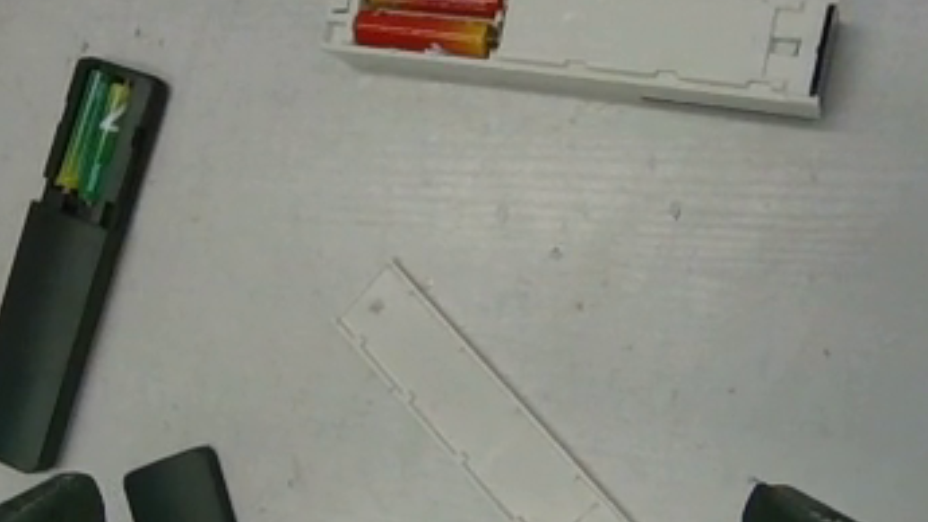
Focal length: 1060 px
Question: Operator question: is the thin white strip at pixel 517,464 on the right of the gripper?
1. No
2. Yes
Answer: 2. Yes

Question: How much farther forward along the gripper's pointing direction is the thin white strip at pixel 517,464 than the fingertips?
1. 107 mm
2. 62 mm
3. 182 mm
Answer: 1. 107 mm

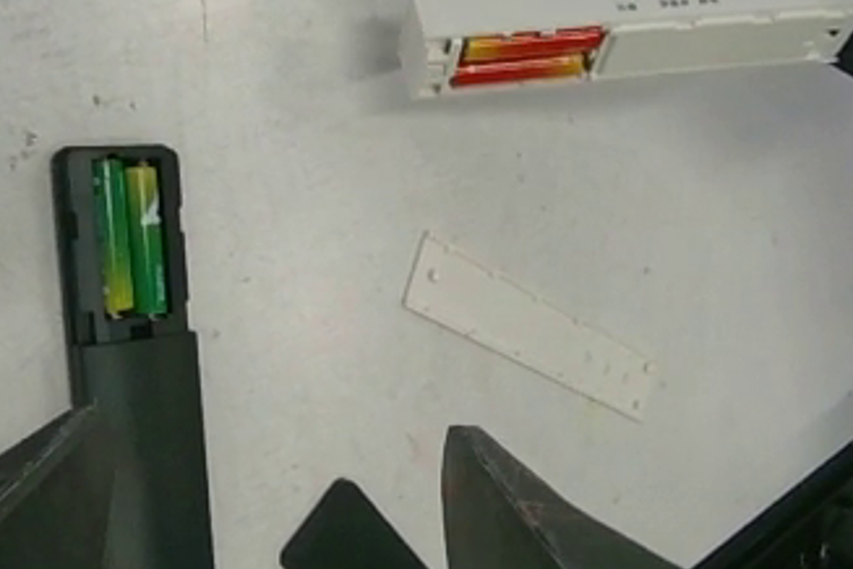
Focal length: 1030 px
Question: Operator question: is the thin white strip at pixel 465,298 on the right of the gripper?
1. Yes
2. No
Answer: 1. Yes

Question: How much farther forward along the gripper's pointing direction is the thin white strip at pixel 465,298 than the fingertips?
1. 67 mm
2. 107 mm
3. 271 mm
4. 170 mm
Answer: 4. 170 mm

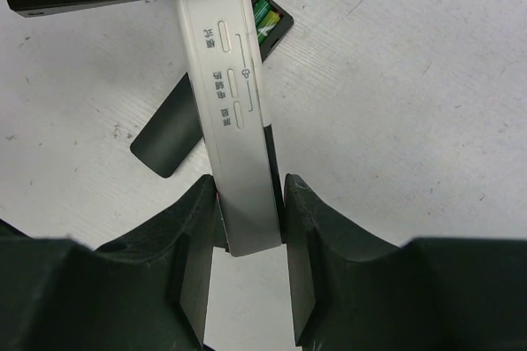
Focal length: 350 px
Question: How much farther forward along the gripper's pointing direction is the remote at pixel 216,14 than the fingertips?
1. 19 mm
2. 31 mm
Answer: 1. 19 mm

